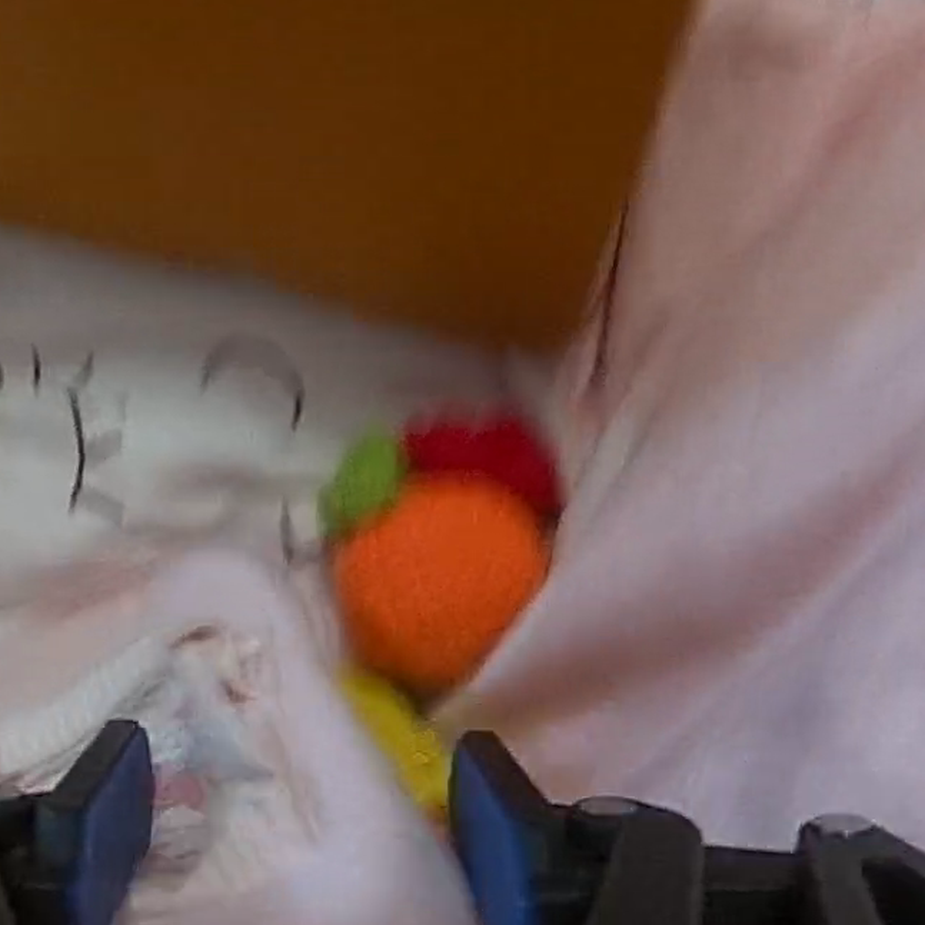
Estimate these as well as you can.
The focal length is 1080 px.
How wide is the crocheted orange fruit, so I know how far to open the claw, in centimetres? Format: JSON

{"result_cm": 4.3}

How far is the crocheted orange fruit at pixel (452, 561) to the orange box at pixel (358, 50), in centimetres? Format: JSON

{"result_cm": 9.2}

what depth is the crocheted orange fruit at
Answer in centimetres. Format: JSON

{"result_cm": 19.4}

depth from camera for the orange box
Answer in centimetres. Format: JSON

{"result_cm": 15.1}

